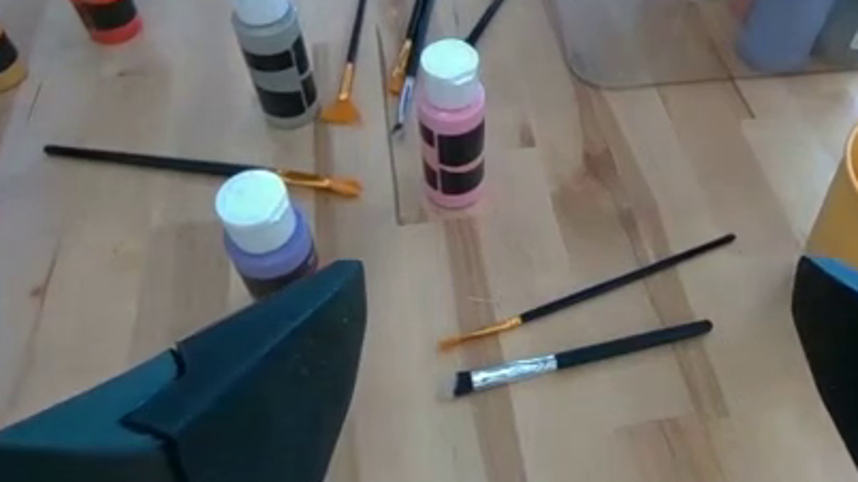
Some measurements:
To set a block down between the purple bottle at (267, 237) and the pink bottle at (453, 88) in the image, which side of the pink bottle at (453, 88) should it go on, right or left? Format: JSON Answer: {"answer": "left"}
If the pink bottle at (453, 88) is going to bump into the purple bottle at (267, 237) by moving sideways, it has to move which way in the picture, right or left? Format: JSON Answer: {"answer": "left"}
